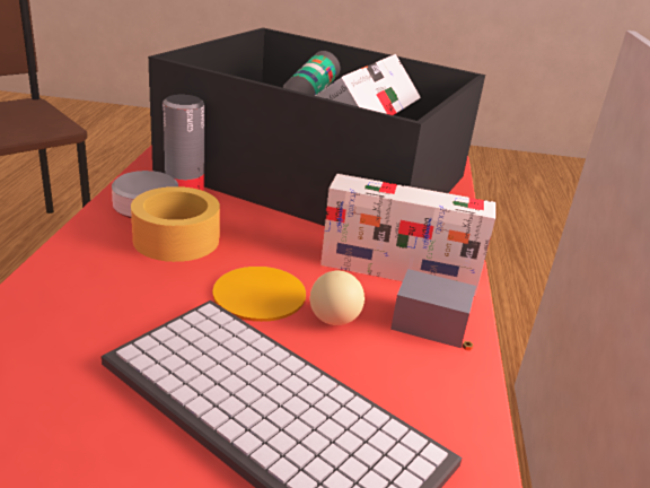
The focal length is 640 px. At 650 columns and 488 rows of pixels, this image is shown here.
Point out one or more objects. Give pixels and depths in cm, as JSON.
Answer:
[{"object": "can", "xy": [184, 140], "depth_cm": 85.2}, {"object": "keyboard", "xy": [281, 418], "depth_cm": 53.0}, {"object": "ball", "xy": [336, 297], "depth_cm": 64.1}, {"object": "block", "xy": [433, 307], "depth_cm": 65.0}]

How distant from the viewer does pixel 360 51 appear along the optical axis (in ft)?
3.453

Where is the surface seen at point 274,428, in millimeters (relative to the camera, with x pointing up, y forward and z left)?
(-149, 519, 41)

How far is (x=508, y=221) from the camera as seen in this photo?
9.454 feet

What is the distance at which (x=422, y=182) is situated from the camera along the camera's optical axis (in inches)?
32.78

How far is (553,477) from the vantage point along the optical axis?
144.1 cm

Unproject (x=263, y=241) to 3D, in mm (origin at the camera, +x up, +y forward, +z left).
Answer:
(4, 816, 78)

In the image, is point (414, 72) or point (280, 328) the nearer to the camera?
point (280, 328)

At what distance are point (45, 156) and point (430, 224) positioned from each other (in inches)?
82.76

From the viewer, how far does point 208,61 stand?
3.276 feet

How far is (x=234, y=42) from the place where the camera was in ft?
3.431

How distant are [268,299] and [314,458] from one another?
230 mm

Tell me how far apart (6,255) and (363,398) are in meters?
2.049

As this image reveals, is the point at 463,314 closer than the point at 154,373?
No

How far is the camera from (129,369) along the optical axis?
1.861ft

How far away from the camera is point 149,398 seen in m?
0.549

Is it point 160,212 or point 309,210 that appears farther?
point 309,210

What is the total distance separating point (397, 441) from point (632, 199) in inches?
36.09
